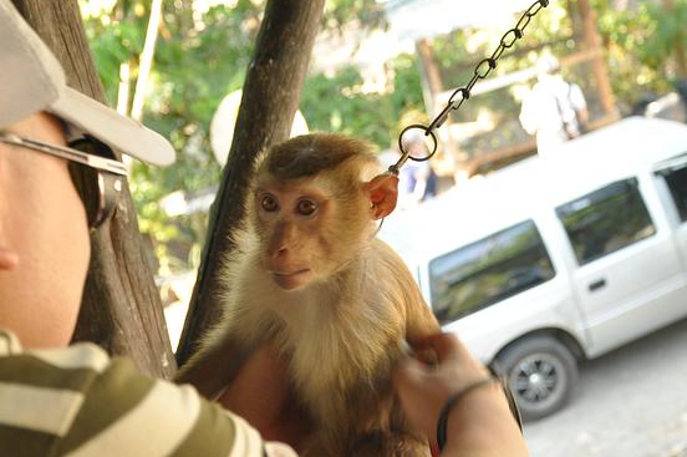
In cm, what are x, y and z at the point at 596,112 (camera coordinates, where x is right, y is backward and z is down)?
(243, -1229, -111)

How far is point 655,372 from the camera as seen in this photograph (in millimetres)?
8570

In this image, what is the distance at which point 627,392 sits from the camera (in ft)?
27.6

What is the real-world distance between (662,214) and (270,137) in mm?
6180

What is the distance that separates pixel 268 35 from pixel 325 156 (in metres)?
0.41

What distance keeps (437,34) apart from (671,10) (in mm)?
4124

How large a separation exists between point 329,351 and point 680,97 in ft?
39.0

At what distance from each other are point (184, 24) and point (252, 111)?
408 inches

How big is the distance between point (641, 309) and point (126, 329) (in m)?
6.71

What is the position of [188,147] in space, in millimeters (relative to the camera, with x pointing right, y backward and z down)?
(-1445, -11914, -752)

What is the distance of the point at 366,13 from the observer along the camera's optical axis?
555 inches

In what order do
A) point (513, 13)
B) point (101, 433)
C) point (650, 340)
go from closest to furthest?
point (101, 433) → point (650, 340) → point (513, 13)

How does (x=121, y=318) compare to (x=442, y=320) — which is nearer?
(x=121, y=318)

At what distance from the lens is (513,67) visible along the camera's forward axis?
12.9 metres

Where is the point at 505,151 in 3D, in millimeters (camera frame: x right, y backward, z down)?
(1518, -11944, -720)

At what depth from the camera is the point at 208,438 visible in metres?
0.80

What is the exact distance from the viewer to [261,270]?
222cm

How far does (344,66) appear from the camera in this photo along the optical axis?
14.6m

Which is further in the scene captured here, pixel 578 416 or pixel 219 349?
pixel 578 416

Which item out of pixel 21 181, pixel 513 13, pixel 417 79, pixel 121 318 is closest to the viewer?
pixel 21 181

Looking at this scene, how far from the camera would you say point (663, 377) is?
8436mm

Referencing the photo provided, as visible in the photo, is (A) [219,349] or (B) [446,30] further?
(B) [446,30]

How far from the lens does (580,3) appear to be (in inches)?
470
